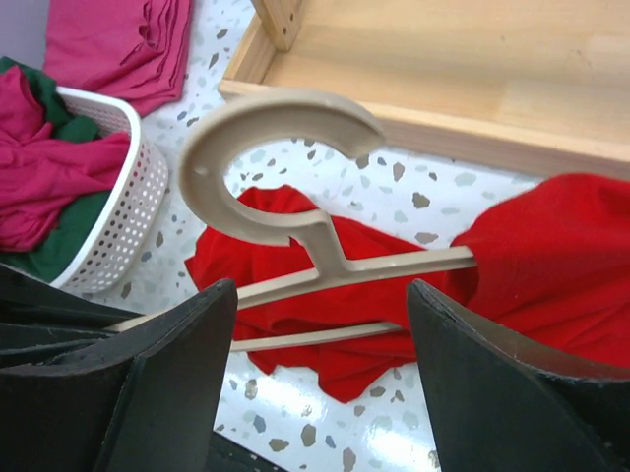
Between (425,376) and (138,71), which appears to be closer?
(425,376)

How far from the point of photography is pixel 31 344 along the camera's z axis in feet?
0.708

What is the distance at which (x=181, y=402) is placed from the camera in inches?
3.63

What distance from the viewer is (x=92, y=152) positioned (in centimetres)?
45.7

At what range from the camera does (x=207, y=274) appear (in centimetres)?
36.9

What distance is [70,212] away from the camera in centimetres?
46.8

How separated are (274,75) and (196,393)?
1.494ft

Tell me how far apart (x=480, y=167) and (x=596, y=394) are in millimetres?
358

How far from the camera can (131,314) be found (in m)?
0.256

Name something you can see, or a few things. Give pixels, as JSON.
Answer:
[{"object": "hook", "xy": [261, 129]}, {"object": "t-shirt", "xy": [551, 256]}]

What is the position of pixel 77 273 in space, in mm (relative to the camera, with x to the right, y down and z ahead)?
(-246, 32, 385)

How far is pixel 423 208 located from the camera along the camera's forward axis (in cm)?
37.7

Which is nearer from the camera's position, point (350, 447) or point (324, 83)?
point (350, 447)

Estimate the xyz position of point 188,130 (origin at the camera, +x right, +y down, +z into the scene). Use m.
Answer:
(-0.177, -0.147, 0.507)

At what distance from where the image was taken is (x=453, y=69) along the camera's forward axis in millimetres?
407

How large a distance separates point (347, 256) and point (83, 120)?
15.40 inches

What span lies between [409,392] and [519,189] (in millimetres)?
209

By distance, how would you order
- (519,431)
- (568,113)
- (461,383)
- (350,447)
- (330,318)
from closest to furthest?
(519,431)
(461,383)
(330,318)
(350,447)
(568,113)
